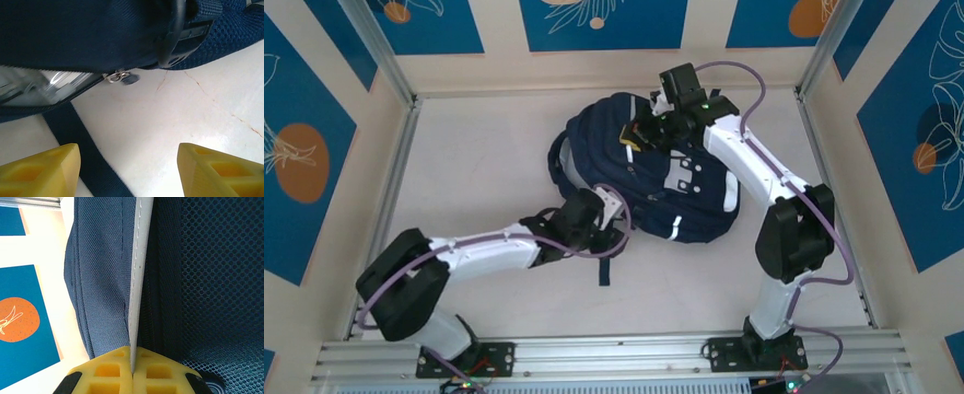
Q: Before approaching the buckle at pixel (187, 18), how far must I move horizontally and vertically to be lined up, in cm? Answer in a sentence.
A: Along its own axes, the gripper should go toward the buckle at pixel (187, 18) by 2.1 cm to the right and 6.4 cm up.
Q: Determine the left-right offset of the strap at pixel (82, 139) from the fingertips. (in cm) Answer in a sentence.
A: To line the gripper up with the strap at pixel (82, 139), it needs to move 3.8 cm to the left.
